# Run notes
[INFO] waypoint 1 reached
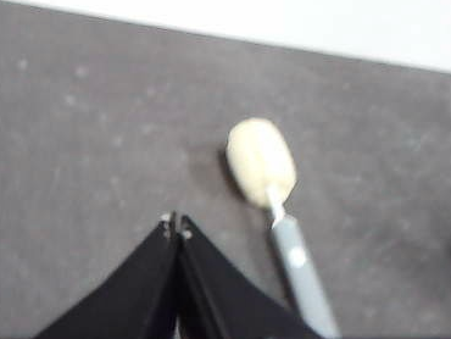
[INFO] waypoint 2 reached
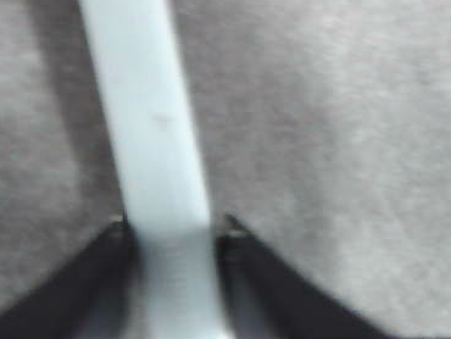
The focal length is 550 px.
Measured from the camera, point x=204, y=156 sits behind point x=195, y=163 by 2.2 cm.
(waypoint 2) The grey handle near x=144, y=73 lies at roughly 11.5 cm from the camera.
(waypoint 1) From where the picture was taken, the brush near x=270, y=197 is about 47.7 cm away.
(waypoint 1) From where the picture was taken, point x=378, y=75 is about 90.2 cm away.
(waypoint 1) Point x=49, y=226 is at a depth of 39.6 cm.
